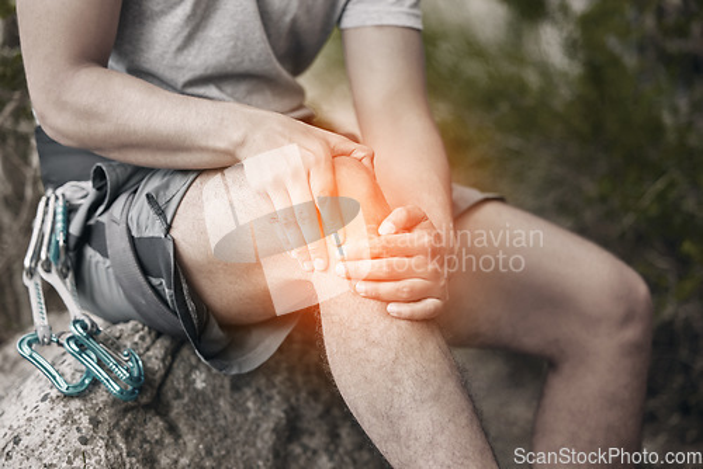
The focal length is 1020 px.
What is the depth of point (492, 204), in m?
1.213
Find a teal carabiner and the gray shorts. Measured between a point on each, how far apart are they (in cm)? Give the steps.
Teal carabiner: at (107, 358), depth ≈ 101.5 cm
Gray shorts: at (155, 254), depth ≈ 98.8 cm
Difference in the image plane ≈ 11.7 cm
Depth difference = 101.5 - 98.8 = 2.7 cm
Total distance = sqrt(difference in the image plane^2 + depth difference^2) = sqrt(11.7^2 + 2.7^2) = 12.0 cm
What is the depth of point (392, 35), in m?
1.220
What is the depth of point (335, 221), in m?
0.918
